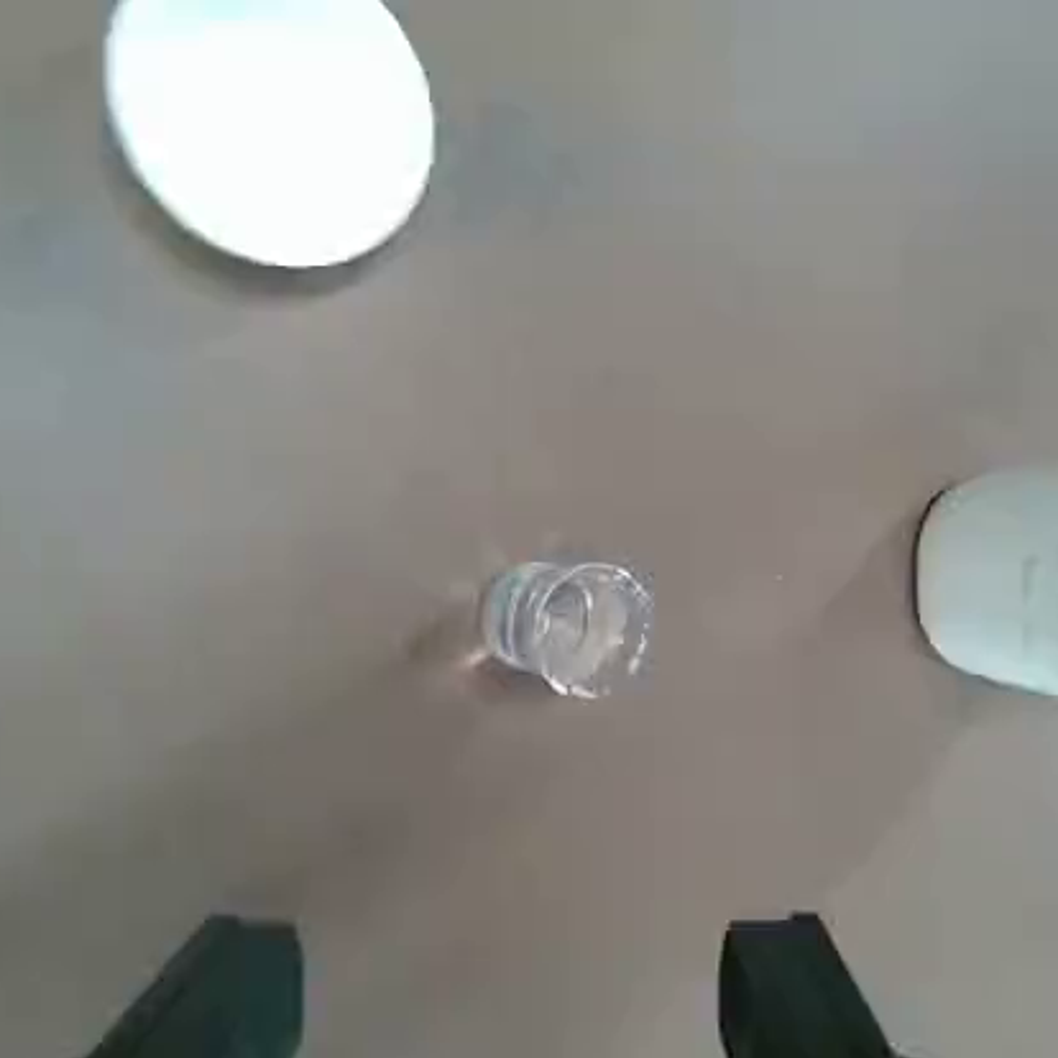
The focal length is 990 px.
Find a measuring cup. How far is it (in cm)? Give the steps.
Position in the image: (566, 627)
Opposite edges: (551, 688), (576, 563)
Span in the image = √((576 − 551)² + (688 − 563)²) = 127 px
Real span ≈ 6.3 cm
Distance = focal length × real span / span in the image = 990 × 6.3 / 127 = 49.1 cm
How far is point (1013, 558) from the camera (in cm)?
53.3
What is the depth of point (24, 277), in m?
0.383
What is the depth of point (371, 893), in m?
0.474
